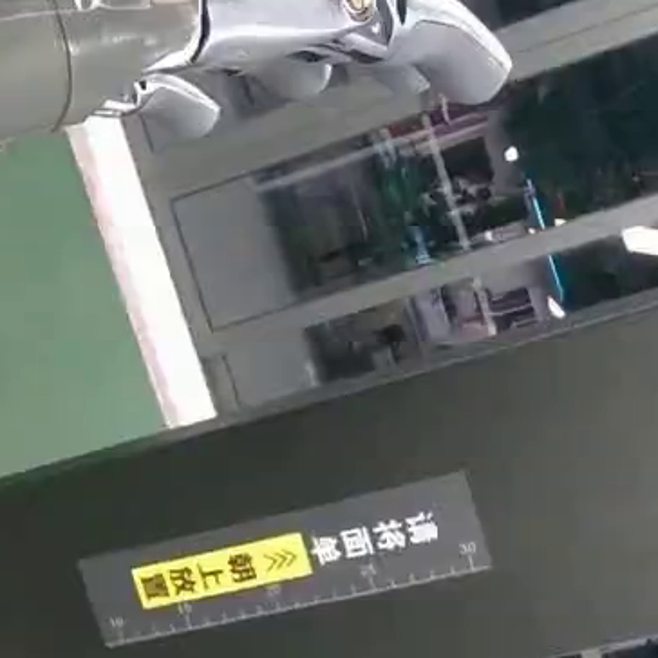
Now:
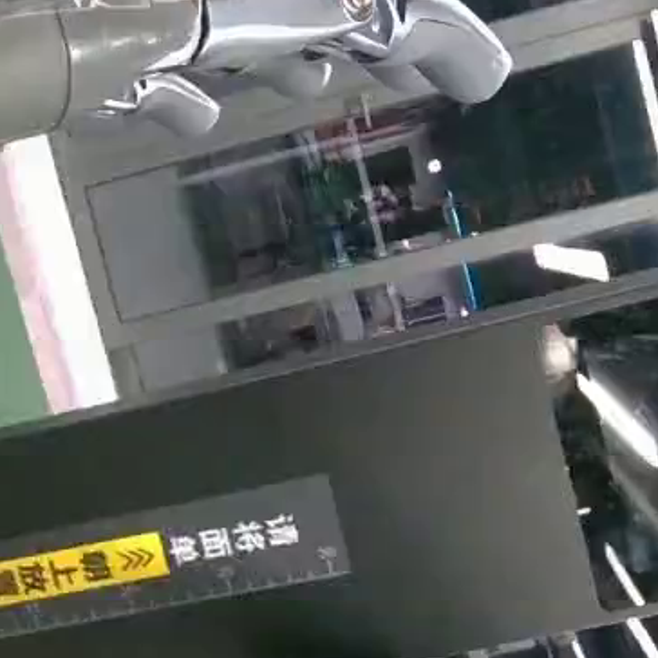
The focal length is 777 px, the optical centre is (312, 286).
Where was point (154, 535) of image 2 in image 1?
[296, 536]
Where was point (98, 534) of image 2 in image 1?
[243, 536]
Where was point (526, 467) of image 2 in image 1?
out of view
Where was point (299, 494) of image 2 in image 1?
[436, 492]
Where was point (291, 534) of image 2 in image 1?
[431, 531]
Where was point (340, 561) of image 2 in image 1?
[481, 556]
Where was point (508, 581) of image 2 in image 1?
[654, 573]
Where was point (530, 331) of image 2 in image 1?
out of view
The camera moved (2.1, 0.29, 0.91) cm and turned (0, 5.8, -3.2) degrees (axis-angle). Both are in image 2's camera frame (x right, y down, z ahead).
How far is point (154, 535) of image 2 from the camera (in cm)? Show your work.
Match in image 1: (296, 536)
Lens distortion: small
With the camera's turn undone = (296, 536) rotated by (0, -5.8, 3.2) degrees = (203, 535)
Shift in x = 203 − 154 = 49 px
Pixels from centre = 203 − 312 = -109 px
Depth = (focal length × move right − pixels from centre × move ahead) ÷ shift = (777 × 2.1 − (-109) × 0.91) ÷ 49 = (1631.7 − (-99.19)) ÷ 49 = 1730.89 ÷ 49 = 35.3 cm
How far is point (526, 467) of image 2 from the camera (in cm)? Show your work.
Match in image 1: out of view, so can't triangulate
Estimated depth ≈ 33.7 cm
